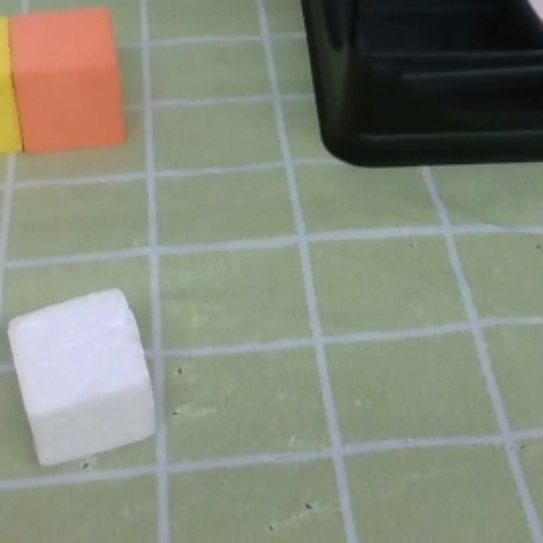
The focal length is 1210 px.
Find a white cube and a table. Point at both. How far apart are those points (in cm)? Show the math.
White cube: pixel (83, 373), depth: about 33.4 cm
Table: pixel (469, 327), depth: about 38.8 cm
Difference across the image: about 11.4 cm
Depth difference = 38.8 - 33.4 = 5.4 cm
Distance = sqrt(difference across the image^2 + depth difference^2) = sqrt(11.4^2 + 5.4^2) = 12.6 cm
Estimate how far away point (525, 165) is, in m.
0.45
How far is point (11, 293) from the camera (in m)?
0.40
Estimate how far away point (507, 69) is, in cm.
43.2
